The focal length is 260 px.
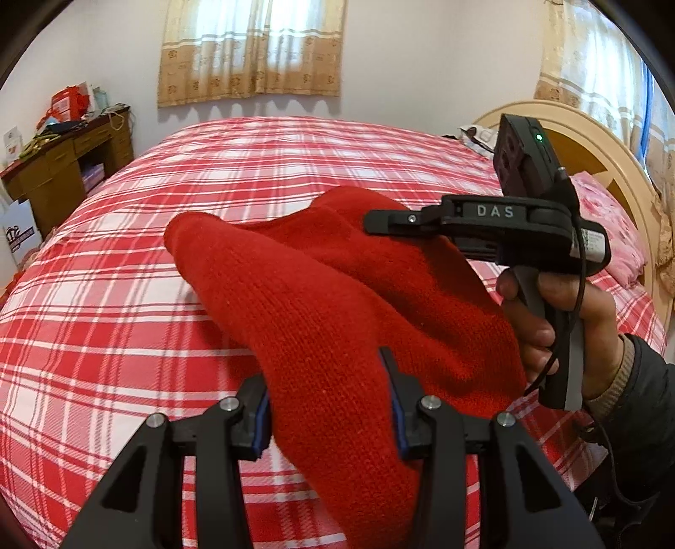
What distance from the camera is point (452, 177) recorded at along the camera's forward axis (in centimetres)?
63.1

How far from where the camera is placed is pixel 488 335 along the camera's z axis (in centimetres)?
12.3

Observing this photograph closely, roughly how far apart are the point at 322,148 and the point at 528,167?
0.665m

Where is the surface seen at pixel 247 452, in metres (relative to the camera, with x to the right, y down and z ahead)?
(-0.025, 0.049, 0.064)

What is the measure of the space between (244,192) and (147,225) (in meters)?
0.179

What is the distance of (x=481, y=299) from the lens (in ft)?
0.437

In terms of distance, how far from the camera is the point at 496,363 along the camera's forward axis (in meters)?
0.121

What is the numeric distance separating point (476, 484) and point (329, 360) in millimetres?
181

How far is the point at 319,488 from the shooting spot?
7.8cm

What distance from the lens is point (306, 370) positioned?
9.0cm

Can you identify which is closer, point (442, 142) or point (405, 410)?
point (405, 410)

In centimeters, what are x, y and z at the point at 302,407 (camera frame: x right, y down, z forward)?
(-0.9, 4.2, 8.5)

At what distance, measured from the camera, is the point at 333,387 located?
0.086 metres

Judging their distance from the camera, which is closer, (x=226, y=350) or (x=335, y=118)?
(x=226, y=350)

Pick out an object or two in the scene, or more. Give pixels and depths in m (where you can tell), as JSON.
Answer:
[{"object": "cream headboard", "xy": [591, 139]}, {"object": "wooden desk", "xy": [63, 169]}, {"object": "pink pillow", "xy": [612, 228]}, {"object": "red knitted garment", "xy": [338, 296], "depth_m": 0.111}]

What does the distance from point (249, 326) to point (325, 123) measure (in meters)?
1.199

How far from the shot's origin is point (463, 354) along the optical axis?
12.7 centimetres

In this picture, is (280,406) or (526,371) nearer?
(280,406)
